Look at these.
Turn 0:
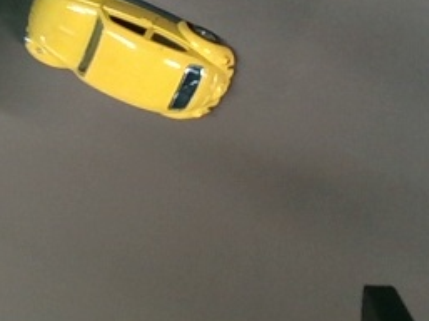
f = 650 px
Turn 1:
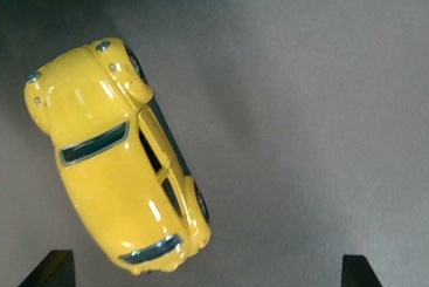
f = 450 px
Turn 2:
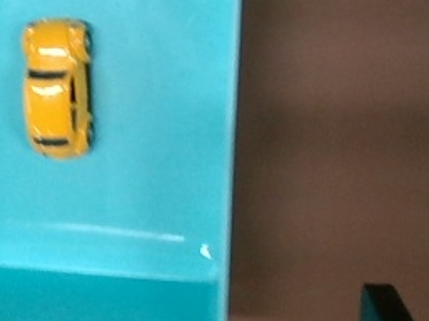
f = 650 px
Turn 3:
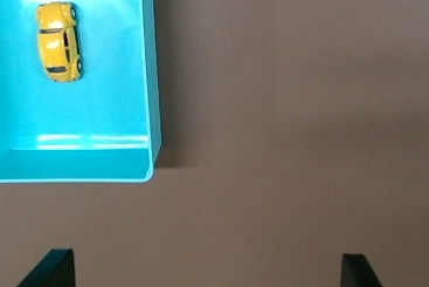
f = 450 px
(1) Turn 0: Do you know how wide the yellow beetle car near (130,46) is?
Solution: Approx. 49 mm.
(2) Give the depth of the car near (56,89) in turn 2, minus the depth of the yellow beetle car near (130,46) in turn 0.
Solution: 158 mm.
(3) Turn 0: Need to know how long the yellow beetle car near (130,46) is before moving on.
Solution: Approx. 107 mm.
